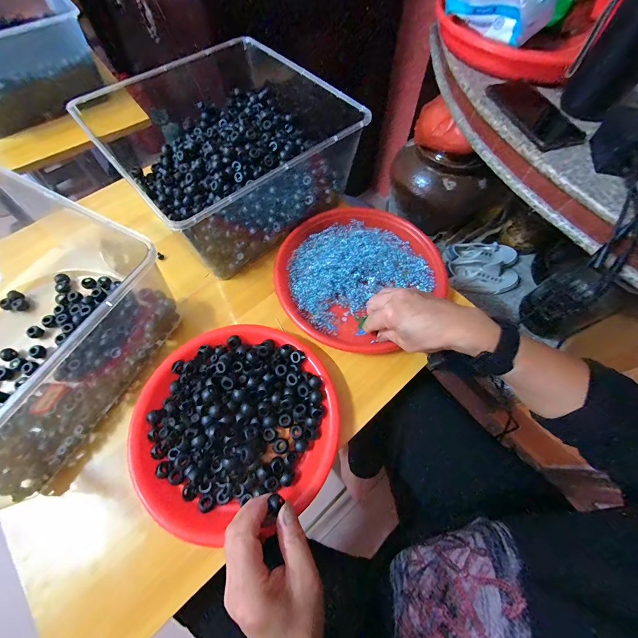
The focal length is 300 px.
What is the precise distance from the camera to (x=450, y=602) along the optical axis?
201 millimetres

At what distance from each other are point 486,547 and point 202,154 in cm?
58.6

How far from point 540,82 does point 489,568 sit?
0.704 metres

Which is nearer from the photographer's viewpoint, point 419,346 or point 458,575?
point 458,575

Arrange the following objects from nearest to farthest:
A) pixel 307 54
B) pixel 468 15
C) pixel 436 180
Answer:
1. pixel 468 15
2. pixel 436 180
3. pixel 307 54

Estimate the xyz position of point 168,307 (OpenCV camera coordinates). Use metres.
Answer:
(-0.192, -0.015, 0.378)

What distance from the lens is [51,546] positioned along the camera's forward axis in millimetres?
324

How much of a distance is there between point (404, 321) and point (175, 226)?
26.0 centimetres

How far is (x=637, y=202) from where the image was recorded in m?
0.377

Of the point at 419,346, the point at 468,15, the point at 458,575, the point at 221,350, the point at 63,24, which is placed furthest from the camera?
the point at 63,24

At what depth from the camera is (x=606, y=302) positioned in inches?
27.39

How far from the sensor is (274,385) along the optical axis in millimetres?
358

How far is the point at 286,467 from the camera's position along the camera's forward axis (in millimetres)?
320

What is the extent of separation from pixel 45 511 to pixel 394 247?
22.50 inches

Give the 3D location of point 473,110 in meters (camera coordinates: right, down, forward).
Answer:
(0.280, -0.378, 0.536)

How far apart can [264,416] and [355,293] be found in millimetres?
206

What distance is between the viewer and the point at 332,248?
0.444m

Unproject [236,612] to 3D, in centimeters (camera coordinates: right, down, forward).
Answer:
(-5.8, 20.8, 20.9)

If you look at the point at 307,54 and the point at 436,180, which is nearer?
the point at 436,180

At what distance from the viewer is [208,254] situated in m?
0.428

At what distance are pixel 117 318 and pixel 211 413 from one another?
8.17 inches

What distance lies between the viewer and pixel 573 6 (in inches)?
19.76

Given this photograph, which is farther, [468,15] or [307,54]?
[307,54]
